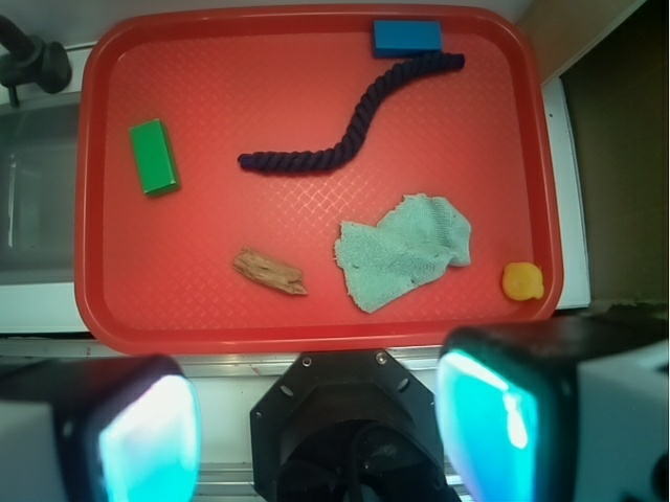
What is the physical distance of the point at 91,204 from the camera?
28.5 centimetres

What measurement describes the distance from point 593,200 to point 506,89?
0.431 feet

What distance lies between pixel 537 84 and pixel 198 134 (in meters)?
0.31

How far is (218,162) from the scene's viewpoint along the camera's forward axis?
301 millimetres

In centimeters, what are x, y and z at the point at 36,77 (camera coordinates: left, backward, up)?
(25.9, -28.7, 16.4)

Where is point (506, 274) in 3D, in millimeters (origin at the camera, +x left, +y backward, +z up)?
(-163, -295, -16)

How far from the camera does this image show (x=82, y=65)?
0.31 m

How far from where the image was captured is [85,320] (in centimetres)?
27.2

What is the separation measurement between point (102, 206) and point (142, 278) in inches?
2.91

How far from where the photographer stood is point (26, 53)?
26.9 cm

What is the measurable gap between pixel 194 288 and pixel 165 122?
0.15 meters

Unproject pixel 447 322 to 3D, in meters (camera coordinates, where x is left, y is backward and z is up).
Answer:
(-0.110, -0.291, -0.057)

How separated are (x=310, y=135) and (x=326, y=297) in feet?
0.47

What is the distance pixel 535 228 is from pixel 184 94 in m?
0.34

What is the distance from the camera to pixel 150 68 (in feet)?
1.00

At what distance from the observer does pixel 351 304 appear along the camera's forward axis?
0.966ft

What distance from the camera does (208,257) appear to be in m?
0.29

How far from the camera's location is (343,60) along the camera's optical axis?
12.25 inches
